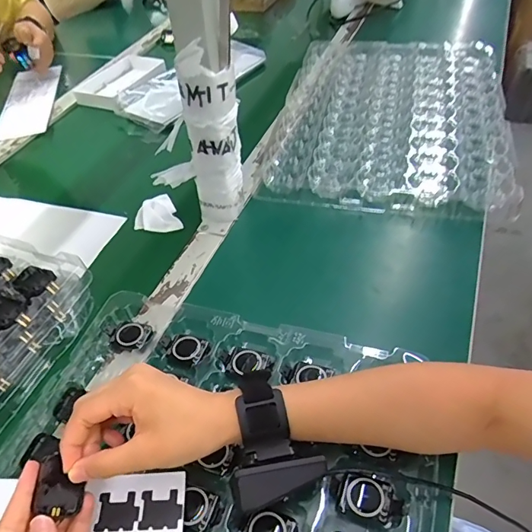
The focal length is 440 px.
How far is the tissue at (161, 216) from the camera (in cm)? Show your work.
Opposite edges: (134, 226), (183, 226)
Real size ~ 6.9 cm
Size in the image = 183 - 134 = 49 px
Depth = focal length * real size / size in the image = 440 * 6.9 / 49 = 62.0 cm
